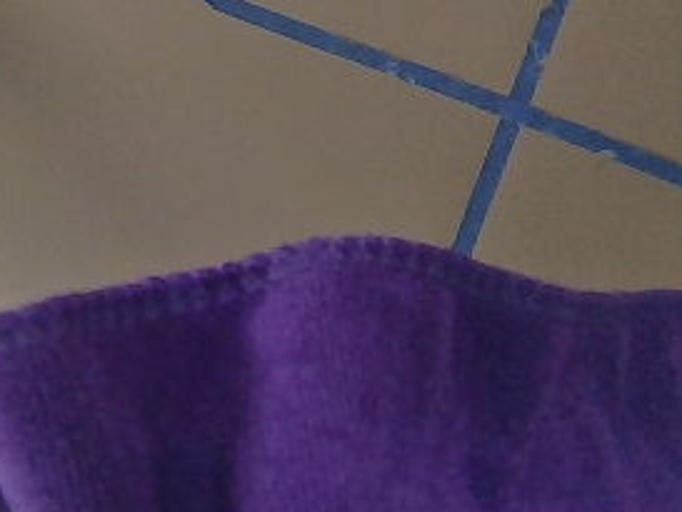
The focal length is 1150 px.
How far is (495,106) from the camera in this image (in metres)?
0.544

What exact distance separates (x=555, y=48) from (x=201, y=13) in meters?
0.180

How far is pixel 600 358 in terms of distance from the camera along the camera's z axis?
0.191 meters

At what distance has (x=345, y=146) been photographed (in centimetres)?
58.1

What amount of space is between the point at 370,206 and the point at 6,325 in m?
0.453

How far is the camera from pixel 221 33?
58.8 centimetres

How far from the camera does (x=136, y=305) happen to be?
149 mm

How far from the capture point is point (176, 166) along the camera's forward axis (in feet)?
2.050

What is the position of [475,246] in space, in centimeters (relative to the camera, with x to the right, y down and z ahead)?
(6.4, -0.5, 57.1)

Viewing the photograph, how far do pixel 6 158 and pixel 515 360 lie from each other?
0.544 m

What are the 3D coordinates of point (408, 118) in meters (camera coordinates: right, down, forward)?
(0.032, -0.066, 0.563)

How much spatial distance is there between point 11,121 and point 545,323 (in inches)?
20.92

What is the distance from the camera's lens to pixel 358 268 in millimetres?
167

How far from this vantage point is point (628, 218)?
53.7 centimetres

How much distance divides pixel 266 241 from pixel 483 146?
0.429 feet

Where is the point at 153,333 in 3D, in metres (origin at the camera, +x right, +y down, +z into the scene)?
(-0.024, 0.010, 0.150)

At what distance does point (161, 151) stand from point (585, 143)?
0.225m

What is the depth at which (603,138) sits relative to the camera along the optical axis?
1.740 feet
